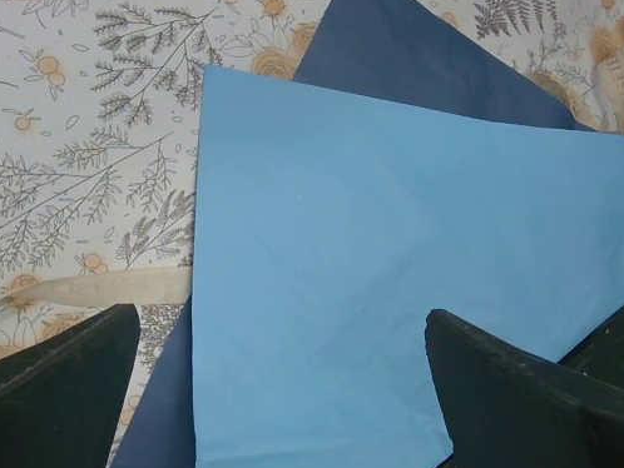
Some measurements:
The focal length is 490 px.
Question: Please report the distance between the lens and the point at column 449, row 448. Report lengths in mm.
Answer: Estimated at 396 mm.

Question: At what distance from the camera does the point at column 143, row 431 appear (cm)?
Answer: Close to 31.4 cm.

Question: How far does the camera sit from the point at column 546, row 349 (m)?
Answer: Looks like 0.433 m.

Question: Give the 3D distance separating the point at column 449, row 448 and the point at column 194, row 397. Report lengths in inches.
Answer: It comes to 8.6 in.

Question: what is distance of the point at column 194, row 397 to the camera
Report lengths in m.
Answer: 0.308 m.

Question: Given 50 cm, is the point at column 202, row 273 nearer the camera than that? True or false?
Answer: True.

